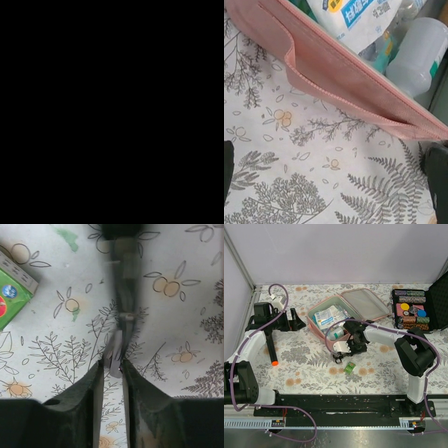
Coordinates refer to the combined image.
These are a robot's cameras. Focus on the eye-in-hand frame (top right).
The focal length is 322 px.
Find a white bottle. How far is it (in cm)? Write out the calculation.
Position in the image: (420, 56)
Endpoints: (400, 46), (438, 65)
Size in pixels = √((438 - 400)² + (65 - 46)²) = 42 px
Actual size ≈ 4.1 cm
Distance = focal length × actual size / size in pixels = 322 × 4.1 / 42 = 31.4 cm
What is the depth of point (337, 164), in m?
0.310
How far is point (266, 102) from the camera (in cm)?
28.1
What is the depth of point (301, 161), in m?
0.294
